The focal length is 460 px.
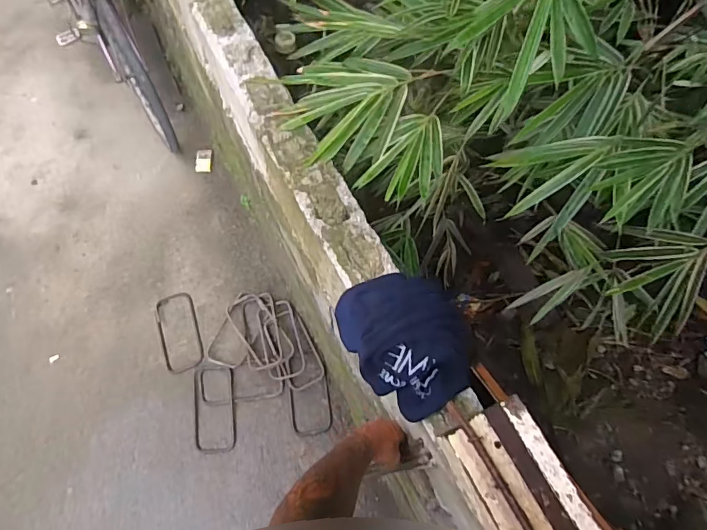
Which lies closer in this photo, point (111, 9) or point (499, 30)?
point (499, 30)

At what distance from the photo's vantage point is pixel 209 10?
3.242 ft

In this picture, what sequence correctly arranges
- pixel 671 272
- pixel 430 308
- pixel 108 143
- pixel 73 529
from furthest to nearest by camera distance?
1. pixel 108 143
2. pixel 73 529
3. pixel 671 272
4. pixel 430 308

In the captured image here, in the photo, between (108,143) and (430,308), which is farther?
(108,143)

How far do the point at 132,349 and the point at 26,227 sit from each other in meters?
0.657

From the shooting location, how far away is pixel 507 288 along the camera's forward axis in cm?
214.1

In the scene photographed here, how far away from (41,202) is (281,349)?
1087 mm

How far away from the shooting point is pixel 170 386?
145.7 centimetres

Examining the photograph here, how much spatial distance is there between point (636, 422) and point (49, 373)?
1.984 metres

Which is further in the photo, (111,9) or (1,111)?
(1,111)

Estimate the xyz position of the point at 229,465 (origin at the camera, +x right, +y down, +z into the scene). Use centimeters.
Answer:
(-36.3, 58.3, 134.8)

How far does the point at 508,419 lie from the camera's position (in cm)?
63.8

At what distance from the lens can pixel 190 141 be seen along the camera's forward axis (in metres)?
1.814

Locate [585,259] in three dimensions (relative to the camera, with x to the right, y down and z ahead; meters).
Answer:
(0.543, -0.013, 1.113)

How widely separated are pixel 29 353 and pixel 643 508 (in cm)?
205.4

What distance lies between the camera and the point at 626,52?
36.24 inches

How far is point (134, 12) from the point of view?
204.9cm

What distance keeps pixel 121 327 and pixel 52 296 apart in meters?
0.283

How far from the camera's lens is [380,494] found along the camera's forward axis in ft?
4.352

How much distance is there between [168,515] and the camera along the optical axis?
1.316m

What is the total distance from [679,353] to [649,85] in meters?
1.478

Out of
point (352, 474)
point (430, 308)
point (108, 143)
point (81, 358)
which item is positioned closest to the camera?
point (352, 474)

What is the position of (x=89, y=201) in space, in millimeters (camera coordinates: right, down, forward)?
(-993, -239, 1702)
